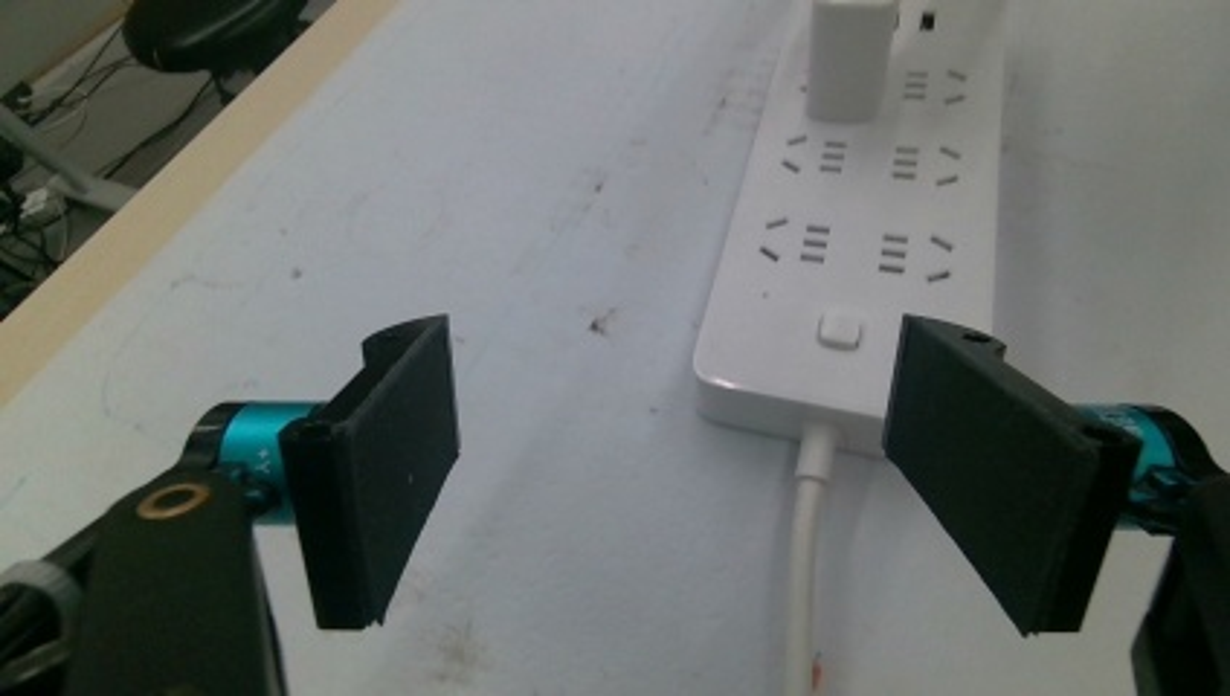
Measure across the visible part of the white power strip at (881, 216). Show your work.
Actual size ≈ 8.5 cm
Opposite edges: (746, 183), (994, 244)
Apparent size = √((994 − 746)² + (244 − 183)²) = 255 px
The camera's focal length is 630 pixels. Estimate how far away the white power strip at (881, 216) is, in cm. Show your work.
Distance from the camera = focal length × actual size / apparent size = 630 × 8.5 / 255 = 21.0 cm
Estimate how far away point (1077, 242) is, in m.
0.231
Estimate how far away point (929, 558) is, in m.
0.187
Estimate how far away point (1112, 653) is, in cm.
16.7
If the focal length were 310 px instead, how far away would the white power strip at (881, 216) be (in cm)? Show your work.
Distance from the camera = focal length × actual size / apparent size = 310 × 8.5 / 255 = 10.3 cm
